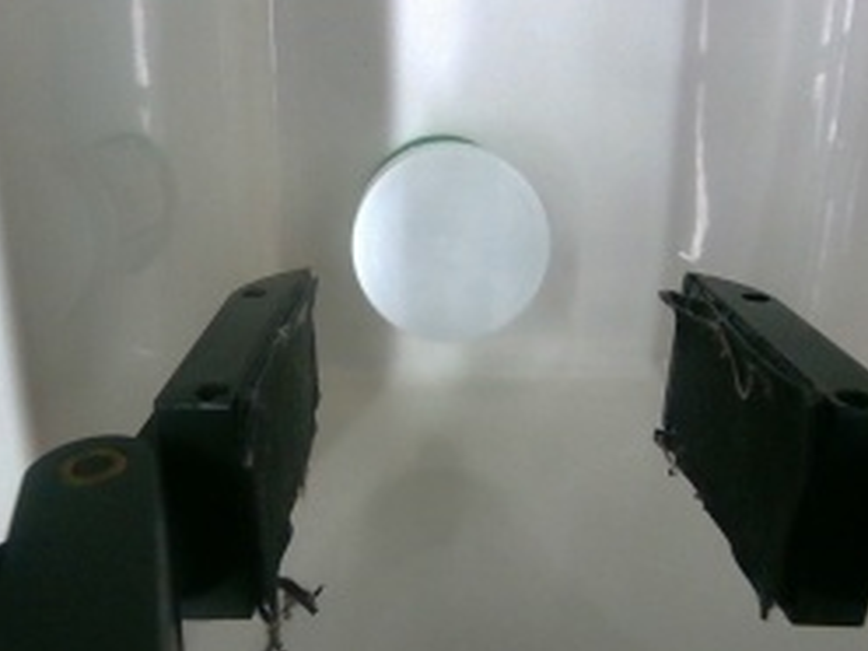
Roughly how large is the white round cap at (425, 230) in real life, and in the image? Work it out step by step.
Actual size ≈ 3.9 cm
Edges: (361, 198), (537, 286)
Size in the image = sqrt((537 - 361)^2 + (286 - 198)^2) = 197 px
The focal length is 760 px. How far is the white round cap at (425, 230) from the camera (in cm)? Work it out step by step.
Depth = focal length * actual size / size in the image = 760 * 3.9 / 197 = 15.0 cm
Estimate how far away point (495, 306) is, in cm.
15.3
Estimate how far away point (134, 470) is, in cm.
7.2
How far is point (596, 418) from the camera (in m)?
0.22
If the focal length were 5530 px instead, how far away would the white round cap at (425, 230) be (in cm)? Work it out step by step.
Depth = focal length * actual size / size in the image = 5530 * 3.9 / 197 = 109.5 cm
